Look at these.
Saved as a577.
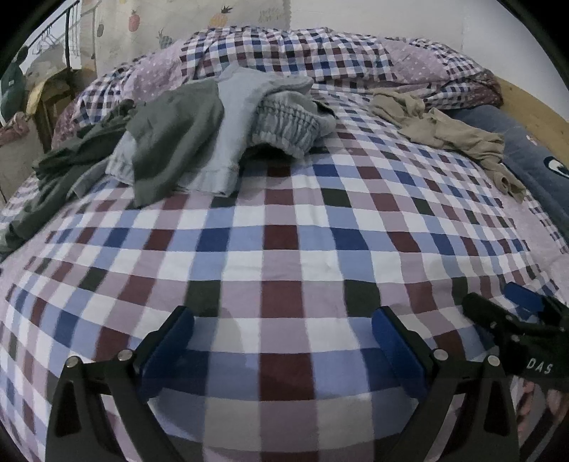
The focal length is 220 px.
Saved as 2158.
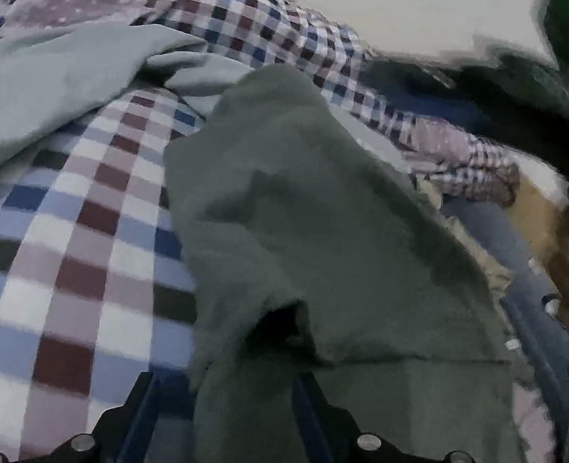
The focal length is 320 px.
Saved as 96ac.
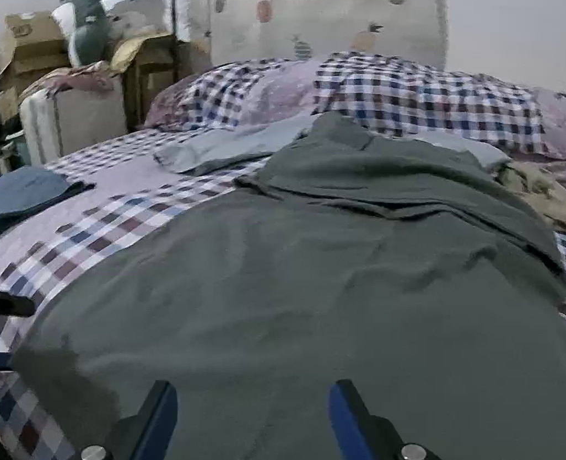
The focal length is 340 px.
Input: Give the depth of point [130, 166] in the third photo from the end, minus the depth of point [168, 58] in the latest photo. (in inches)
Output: -48.7 in
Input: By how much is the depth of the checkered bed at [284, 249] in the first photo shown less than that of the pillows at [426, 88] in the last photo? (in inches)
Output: 25.3 in
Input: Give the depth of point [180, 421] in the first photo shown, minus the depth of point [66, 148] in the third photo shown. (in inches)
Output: -41.5 in
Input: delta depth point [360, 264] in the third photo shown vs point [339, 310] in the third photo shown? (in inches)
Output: 1.7 in
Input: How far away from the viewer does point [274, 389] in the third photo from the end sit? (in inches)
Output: 3.3 in
